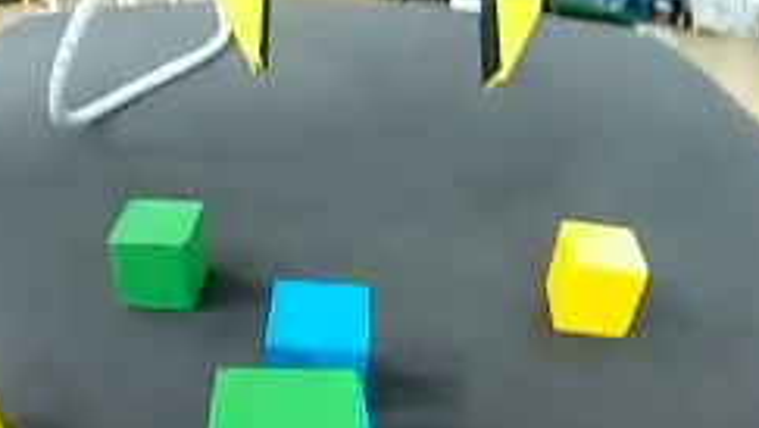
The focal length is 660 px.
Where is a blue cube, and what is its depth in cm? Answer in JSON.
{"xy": [323, 320], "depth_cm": 19.7}
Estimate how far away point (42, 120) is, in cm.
38.6
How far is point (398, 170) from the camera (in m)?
0.33
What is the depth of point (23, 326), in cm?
23.7
